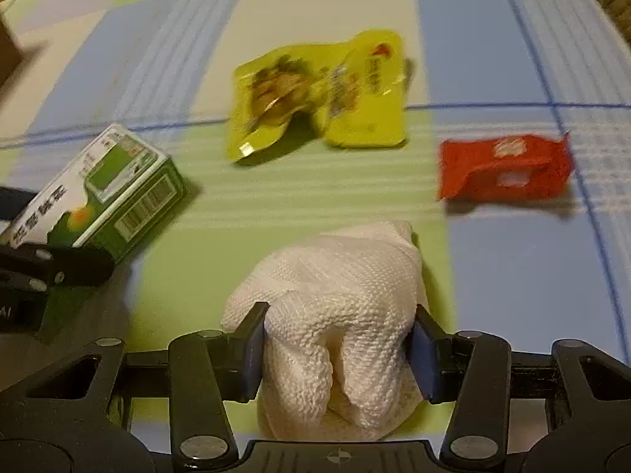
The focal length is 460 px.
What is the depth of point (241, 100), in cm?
26.6
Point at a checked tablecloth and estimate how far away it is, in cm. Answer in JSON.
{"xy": [512, 25], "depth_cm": 29.7}
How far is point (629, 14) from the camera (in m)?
0.560
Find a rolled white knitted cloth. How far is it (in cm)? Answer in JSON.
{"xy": [340, 308], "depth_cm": 11.9}
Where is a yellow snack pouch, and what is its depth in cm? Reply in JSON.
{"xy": [320, 99], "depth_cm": 24.9}
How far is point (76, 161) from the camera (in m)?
0.219
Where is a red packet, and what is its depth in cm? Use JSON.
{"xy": [503, 170], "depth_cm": 19.7}
